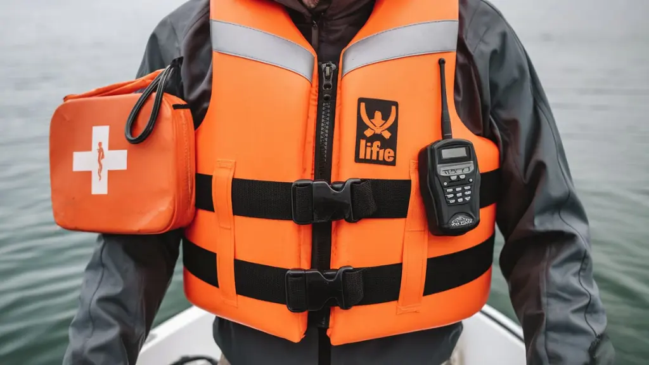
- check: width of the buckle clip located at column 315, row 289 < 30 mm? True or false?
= false
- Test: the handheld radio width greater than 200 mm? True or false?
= false
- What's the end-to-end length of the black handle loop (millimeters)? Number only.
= 127
